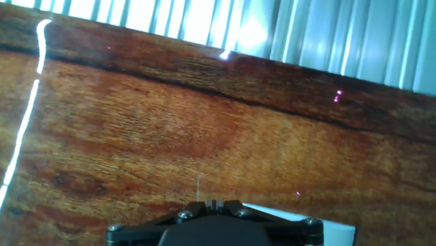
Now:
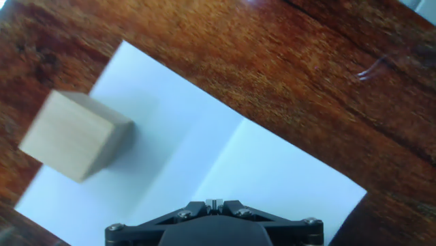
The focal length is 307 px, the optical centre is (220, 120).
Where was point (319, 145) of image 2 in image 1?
[416, 225]
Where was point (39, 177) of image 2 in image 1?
out of view
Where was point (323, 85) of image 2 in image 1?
[401, 180]
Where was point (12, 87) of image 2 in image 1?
out of view
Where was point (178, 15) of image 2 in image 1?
[274, 168]
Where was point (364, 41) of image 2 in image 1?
[418, 135]
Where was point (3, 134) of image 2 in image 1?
out of view
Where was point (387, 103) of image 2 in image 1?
out of view
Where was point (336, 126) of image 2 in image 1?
[423, 206]
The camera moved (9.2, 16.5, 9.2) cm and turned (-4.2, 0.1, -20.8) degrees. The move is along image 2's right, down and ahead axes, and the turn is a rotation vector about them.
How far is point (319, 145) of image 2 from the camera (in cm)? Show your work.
Same point in image 1: (416, 225)
Lens distortion: small
Without the rotation = (416, 225) rotated by (4.2, -0.1, 20.8) degrees = (365, 261)
Disparity in y = 261 - 145 = 116 px
Pixels from centre = 261 - 120 = 141 px
Depth = (focal length × move down - pixels from centre × move ahead) / disparity = (307 × 16.5 - 141 × 9.2) / 116 = (5065.5 - 1297.2) / 116 = 3768.3 / 116 = 32.5 cm
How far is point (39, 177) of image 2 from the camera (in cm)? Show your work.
Same point in image 1: out of view, so can't triangulate
Estimated depth ≈ 32.3 cm
